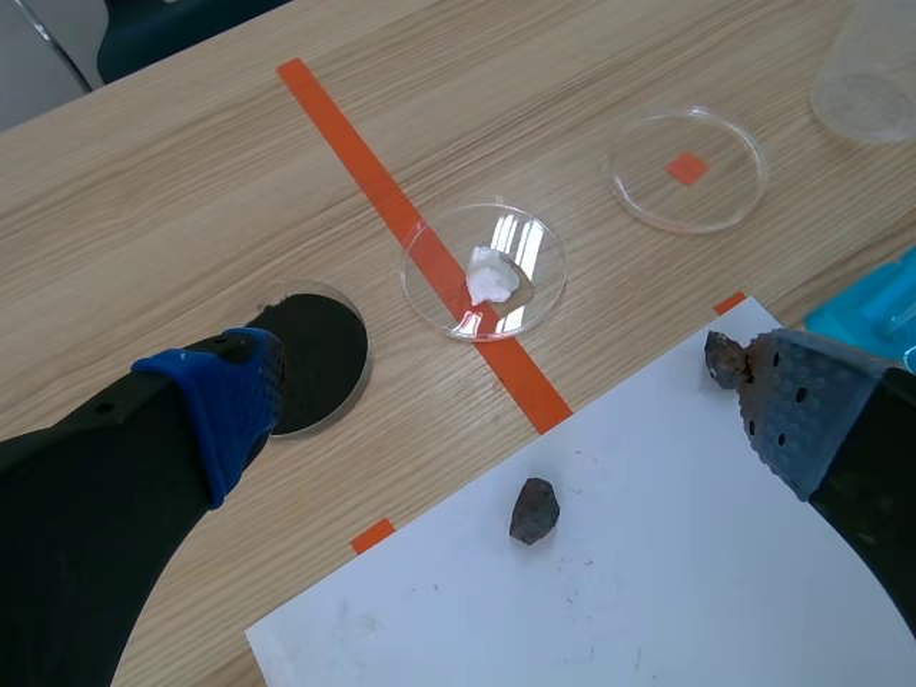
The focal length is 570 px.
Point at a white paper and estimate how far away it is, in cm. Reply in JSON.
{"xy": [684, 573], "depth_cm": 24.0}
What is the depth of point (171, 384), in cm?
8.3
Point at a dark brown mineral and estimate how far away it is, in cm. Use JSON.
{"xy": [536, 514], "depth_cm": 23.6}
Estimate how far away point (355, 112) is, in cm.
37.2
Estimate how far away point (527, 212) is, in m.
0.328
